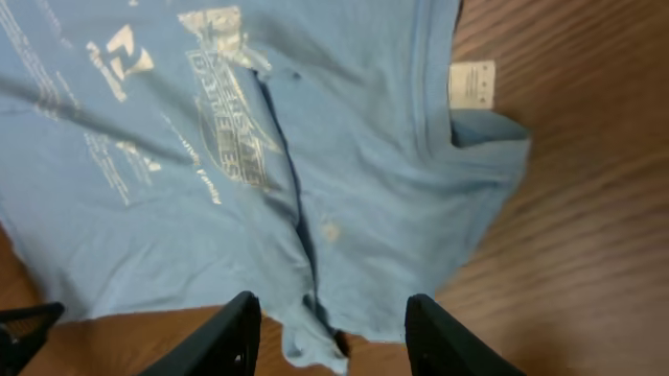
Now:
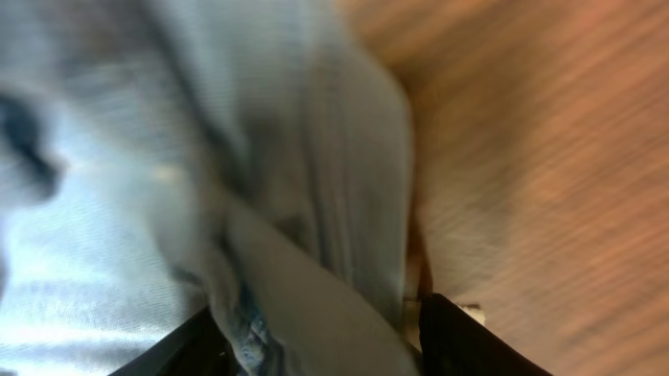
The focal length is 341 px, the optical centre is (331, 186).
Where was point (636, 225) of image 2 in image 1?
[553, 153]
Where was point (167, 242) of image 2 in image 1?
[343, 136]
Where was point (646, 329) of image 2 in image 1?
[561, 211]
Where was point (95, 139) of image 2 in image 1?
[326, 92]
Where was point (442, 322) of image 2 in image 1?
on the gripper
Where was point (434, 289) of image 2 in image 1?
on the gripper
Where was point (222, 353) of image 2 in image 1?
on the gripper
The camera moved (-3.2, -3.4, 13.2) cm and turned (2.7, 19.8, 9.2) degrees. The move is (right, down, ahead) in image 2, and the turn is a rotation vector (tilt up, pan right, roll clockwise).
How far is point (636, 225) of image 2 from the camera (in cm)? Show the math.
Same point in image 1: (553, 153)
Lens distortion: small
With the camera's turn undone = (553, 153) rotated by (-2.7, -19.8, -9.2) degrees = (406, 151)
Disparity in x = 406 − 636 = -230 px
Pixels from centre = 406 − 331 = 75 px
Depth = (focal length × move right − pixels from centre × move ahead) ÷ disparity = (341 × (-3.2) − 75 × 13.2) ÷ (-230) = (-1091.2 − 990) ÷ (-230) = -2081.2 ÷ (-230) = 9.0 cm
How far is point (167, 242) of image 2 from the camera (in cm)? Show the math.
Same point in image 1: (343, 136)
Lens distortion: small
With the camera's turn undone = (343, 136) rotated by (-2.7, -19.8, -9.2) degrees = (215, 159)
Disparity in y = 159 − 242 = -83 px
Pixels from centre = 159 − 186 = -27 px
Depth = (focal length × move down − pixels from centre × move ahead) ÷ disparity = (341 × (-3.4) − (-27) × 13.2) ÷ (-83) = (-1159.4 − (-356.4)) ÷ (-83) = -803 ÷ (-83) = 9.7 cm
